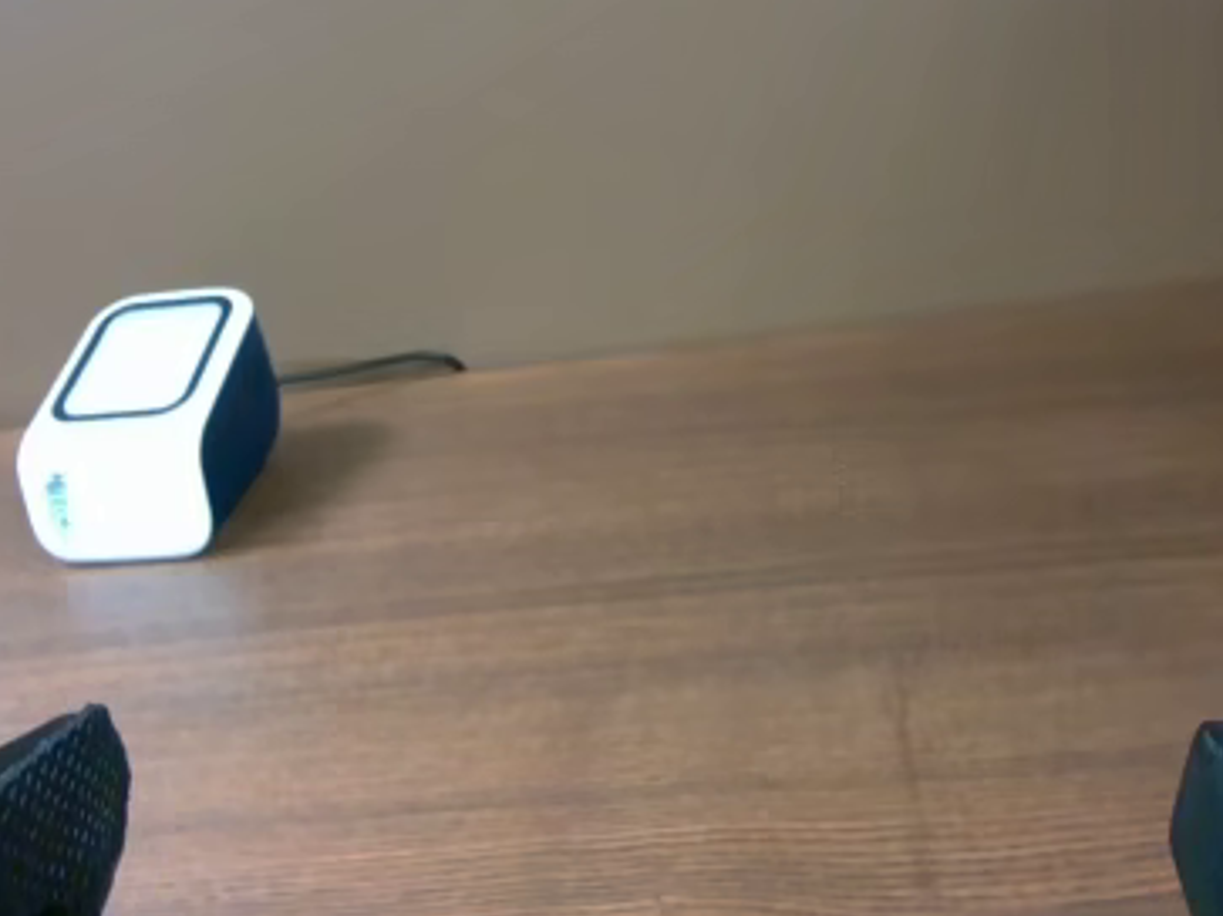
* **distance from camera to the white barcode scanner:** 481 mm
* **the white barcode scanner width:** 110 mm
